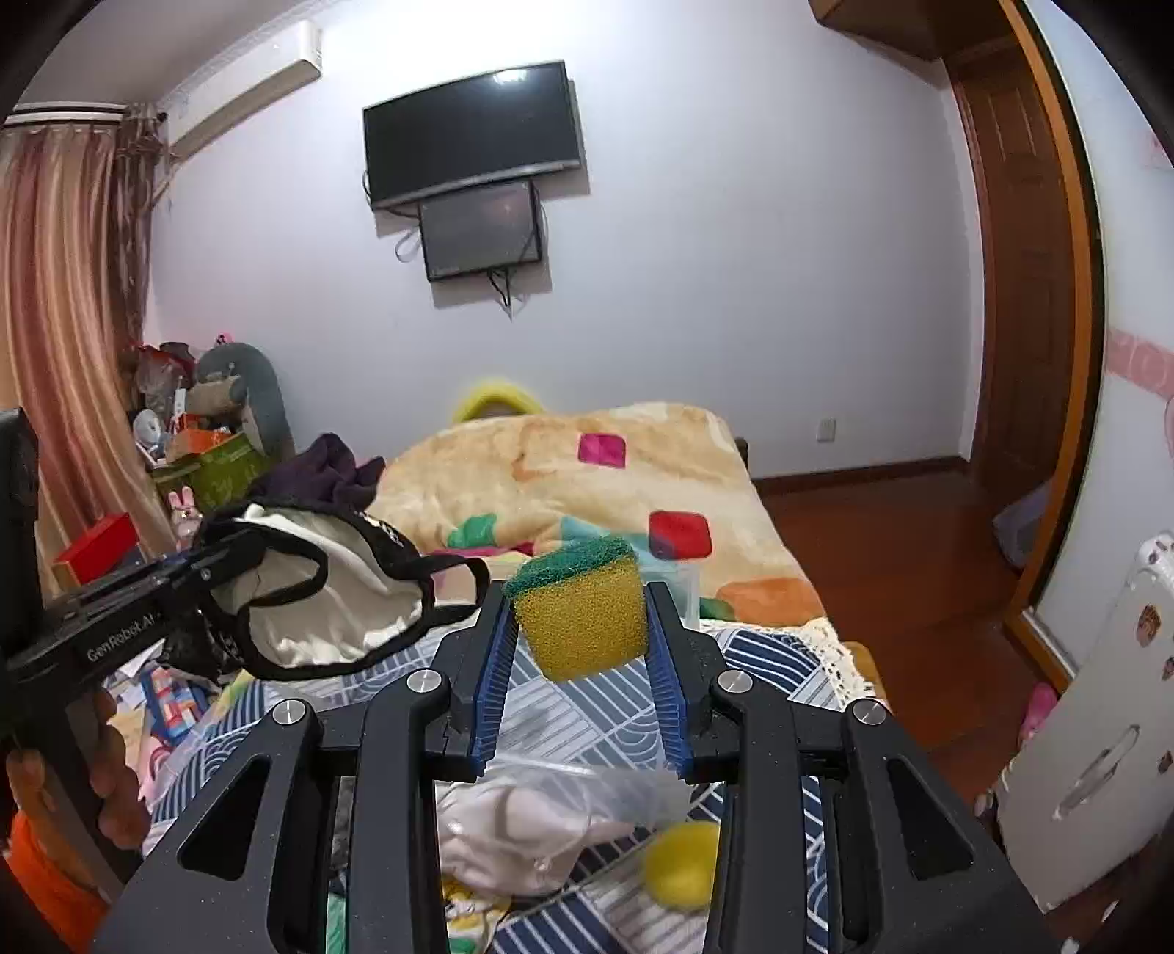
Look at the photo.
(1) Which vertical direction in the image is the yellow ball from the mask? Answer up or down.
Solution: down
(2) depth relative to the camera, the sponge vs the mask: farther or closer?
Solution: closer
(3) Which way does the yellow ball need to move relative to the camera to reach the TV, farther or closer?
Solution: farther
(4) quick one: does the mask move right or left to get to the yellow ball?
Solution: right
